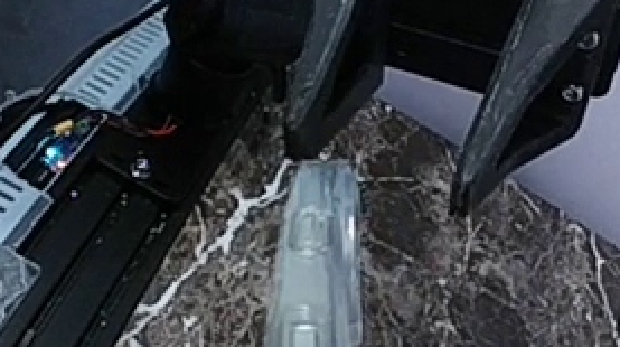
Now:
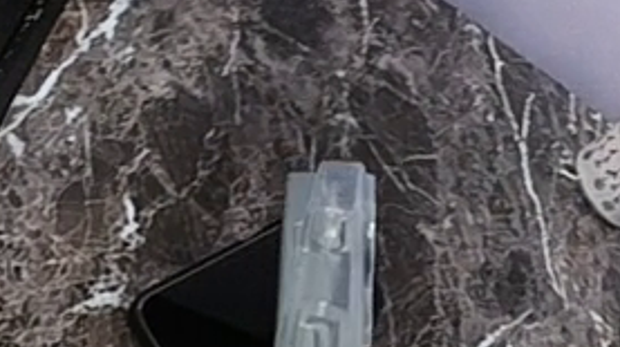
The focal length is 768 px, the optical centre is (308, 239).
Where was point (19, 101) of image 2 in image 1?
[141, 309]
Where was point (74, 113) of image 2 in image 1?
[191, 321]
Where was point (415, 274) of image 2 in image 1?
out of view
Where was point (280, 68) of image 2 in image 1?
[384, 278]
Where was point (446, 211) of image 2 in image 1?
out of view
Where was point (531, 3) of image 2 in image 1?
out of view
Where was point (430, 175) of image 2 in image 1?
out of view
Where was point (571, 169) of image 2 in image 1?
out of view
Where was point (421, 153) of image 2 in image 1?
out of view
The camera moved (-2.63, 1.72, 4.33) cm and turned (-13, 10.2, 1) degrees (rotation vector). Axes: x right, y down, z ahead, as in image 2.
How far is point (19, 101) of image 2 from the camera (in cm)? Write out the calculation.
Match in image 1: (141, 309)
Lens distortion: too large to triangulate
Estimated depth ~ 38.2 cm
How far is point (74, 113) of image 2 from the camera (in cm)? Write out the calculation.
Match in image 1: (191, 321)
Lens distortion: too large to triangulate
Estimated depth ~ 40.1 cm
